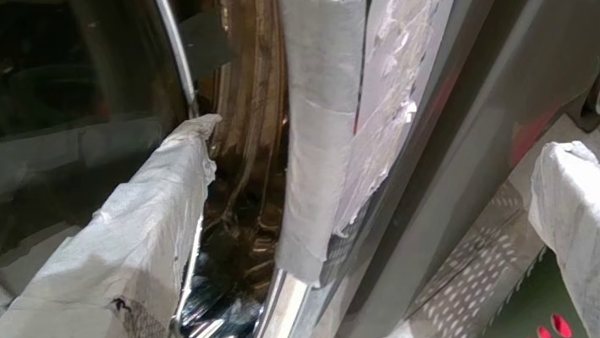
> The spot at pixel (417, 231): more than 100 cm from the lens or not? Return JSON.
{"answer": false}
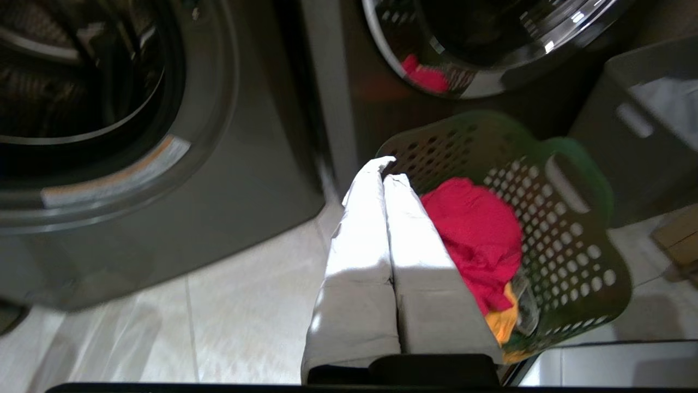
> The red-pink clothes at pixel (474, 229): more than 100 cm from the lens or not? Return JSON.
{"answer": false}
